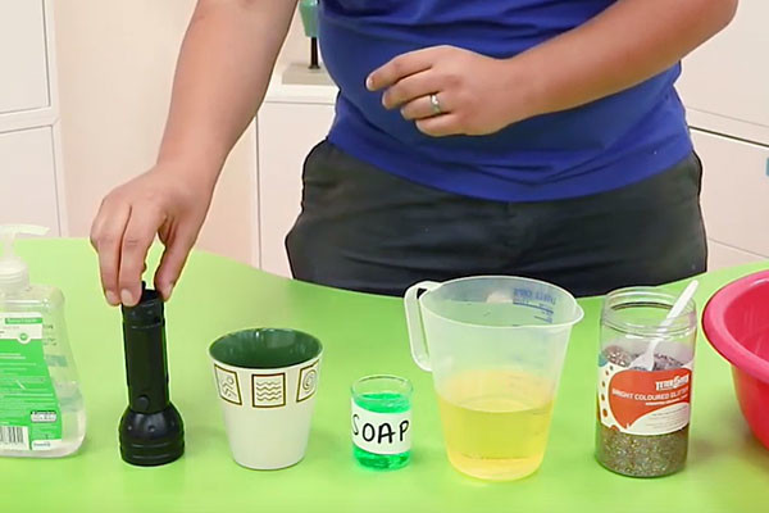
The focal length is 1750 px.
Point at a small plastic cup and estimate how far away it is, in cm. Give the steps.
Location: (382, 422)
Opposite edges: (382, 375), (382, 470)
Apparent span = 470 - 375 = 95 px
Real span ≈ 7.2 cm
Distance from the camera = focal length * real span / apparent span = 1750 * 7.2 / 95 = 132.6 cm
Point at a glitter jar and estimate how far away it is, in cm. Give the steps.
Location: (640, 390)
Opposite edges: (641, 476), (647, 287)
Apparent span = sqrt((647 - 641)^2 + (476 - 287)^2) = 189 px
Real span ≈ 13.9 cm
Distance from the camera = focal length * real span / apparent span = 1750 * 13.9 / 189 = 128.7 cm
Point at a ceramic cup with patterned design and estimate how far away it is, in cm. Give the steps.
Location: (267, 394)
Opposite edges: (265, 328), (269, 468)
Apparent span = sqrt((269 - 265)^2 + (468 - 328)^2) = 140 px
Real span ≈ 10.5 cm
Distance from the camera = focal length * real span / apparent span = 1750 * 10.5 / 140 = 131.2 cm
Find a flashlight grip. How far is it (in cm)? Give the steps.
Location: (146, 354)
Opposite edges: (144, 291), (148, 412)
Apparent span = sqrt((148 - 144)^2 + (412 - 291)^2) = 121 px
Real span ≈ 9.2 cm
Distance from the camera = focal length * real span / apparent span = 1750 * 9.2 / 121 = 133.1 cm
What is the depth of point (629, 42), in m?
1.534
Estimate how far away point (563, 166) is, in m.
1.660
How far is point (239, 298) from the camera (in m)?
1.651
